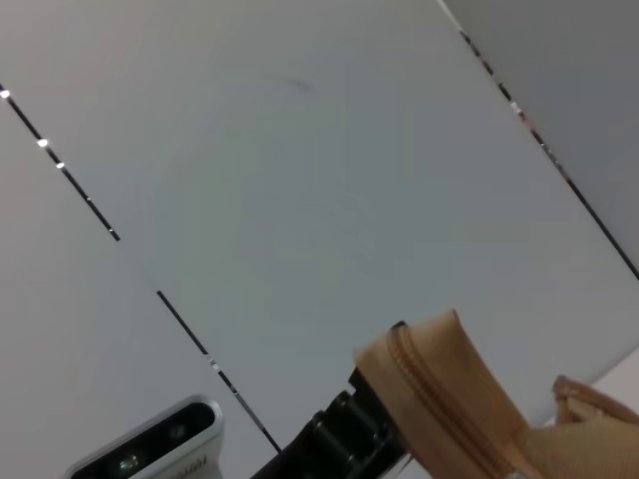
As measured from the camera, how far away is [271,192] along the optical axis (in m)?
0.74

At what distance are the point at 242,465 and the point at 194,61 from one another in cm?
40.7

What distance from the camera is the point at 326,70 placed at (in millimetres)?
742

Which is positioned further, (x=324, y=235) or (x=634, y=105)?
(x=324, y=235)

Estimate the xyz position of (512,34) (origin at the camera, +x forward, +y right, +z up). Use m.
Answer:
(0.707, 0.183, 0.195)

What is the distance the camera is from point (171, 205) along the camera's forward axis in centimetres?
72.5

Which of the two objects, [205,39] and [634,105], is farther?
[205,39]

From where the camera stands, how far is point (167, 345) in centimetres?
72.7

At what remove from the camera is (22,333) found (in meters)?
0.71

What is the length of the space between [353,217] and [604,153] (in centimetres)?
24.5

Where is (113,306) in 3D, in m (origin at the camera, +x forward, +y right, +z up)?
(0.719, -0.203, -0.066)

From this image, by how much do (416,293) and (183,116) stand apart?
0.974ft

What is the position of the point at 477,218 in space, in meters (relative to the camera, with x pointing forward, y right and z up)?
(0.763, 0.163, 0.022)

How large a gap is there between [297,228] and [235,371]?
6.23 inches

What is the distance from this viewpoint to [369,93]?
74.8 cm

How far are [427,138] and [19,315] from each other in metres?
0.44

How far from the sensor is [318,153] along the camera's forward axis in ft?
2.44

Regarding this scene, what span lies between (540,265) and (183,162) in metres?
0.38

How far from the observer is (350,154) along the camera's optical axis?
74.7 cm

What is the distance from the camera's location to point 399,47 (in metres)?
0.75
